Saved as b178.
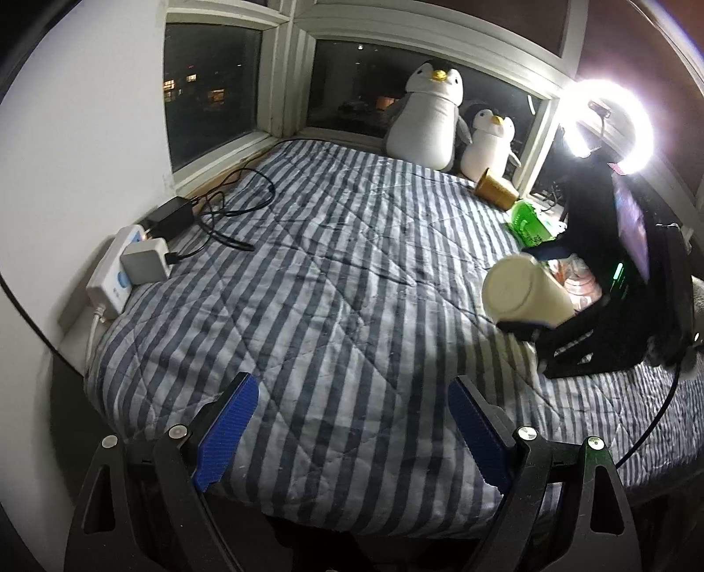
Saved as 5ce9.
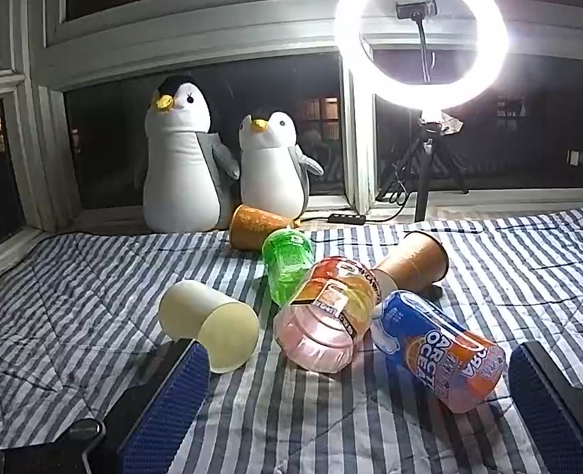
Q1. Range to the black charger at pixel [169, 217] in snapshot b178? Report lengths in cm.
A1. Approx. 29.9 cm.

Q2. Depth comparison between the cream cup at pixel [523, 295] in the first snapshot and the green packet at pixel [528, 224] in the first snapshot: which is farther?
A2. The green packet.

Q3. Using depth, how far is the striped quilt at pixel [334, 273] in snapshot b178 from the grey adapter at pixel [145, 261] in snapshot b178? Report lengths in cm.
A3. Approx. 21.9 cm.

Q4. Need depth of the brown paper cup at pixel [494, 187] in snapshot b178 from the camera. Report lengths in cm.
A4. Approx. 48.5 cm.

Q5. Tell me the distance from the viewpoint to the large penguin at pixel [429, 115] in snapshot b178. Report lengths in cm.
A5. Approx. 50.1 cm.

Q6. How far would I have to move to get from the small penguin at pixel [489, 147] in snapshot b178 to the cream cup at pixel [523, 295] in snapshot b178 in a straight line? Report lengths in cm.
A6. Approx. 53.1 cm.

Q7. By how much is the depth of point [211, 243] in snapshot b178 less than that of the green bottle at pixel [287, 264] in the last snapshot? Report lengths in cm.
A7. 19.6 cm.

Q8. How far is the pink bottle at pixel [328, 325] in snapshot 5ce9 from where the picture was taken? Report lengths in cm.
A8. Approx. 37.4 cm.

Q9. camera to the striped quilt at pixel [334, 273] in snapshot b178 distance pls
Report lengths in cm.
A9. Approx. 29.8 cm.

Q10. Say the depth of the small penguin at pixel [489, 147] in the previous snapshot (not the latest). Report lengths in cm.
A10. Approx. 53.5 cm.

